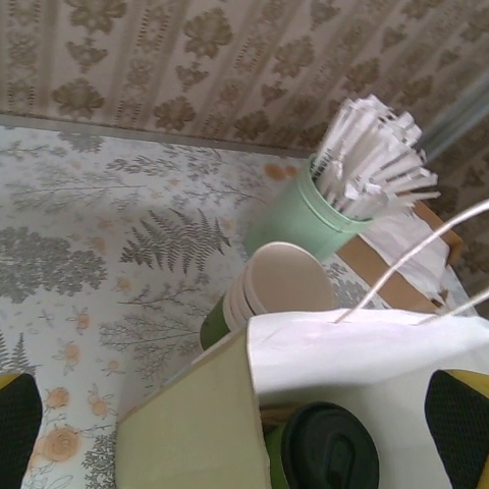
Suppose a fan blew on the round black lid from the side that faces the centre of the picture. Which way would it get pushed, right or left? Right
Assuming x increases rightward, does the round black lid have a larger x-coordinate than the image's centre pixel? Yes
